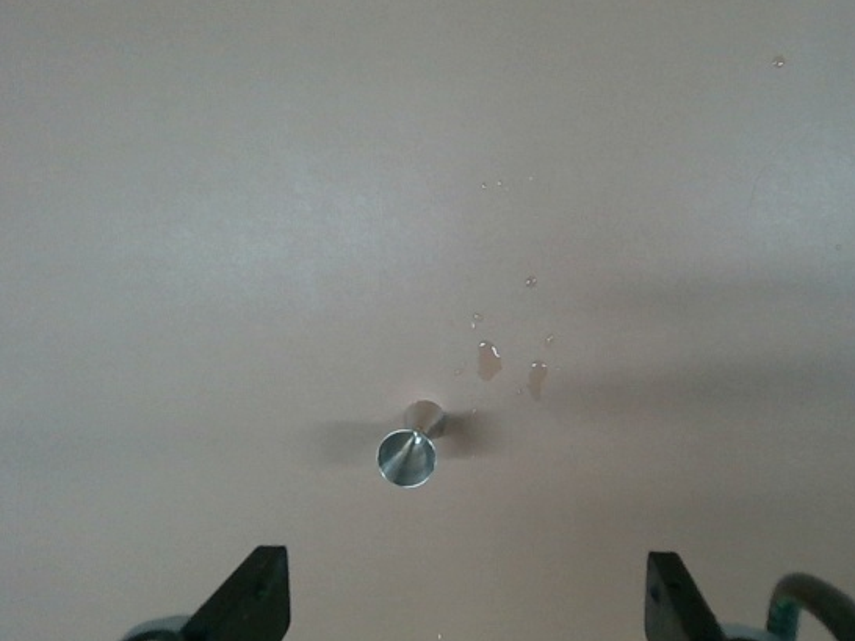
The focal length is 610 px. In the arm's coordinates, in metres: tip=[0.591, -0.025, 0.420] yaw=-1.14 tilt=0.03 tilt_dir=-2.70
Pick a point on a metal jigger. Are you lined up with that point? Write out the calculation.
Metal jigger: at (404, 450)
Where the gripper would land: (495, 363)
Offset right in the image ~ -0.074 m
Offset up in the image ~ -0.056 m
Image right, in the arm's axes = (cos(yaw), sin(yaw)) = (cos(-1.14), sin(-1.14)) = (0.418, -0.909)
Image up, in the arm's axes = (-sin(yaw), cos(yaw)) = (0.909, 0.418)
Move = offset right * image right + offset up * image up = -0.074 * (0.418, -0.909) + (-0.056) * (0.909, 0.418) = (-0.082, 0.044) m
Target = tip + move = (0.591, -0.025) + (-0.082, 0.044) = (0.509, 0.019) m
Distance to move = sqrt((-0.082)**2 + 0.044**2) = 0.093 m
Lined up (within 0.02 m)? 0.093 >= 0.02, so no
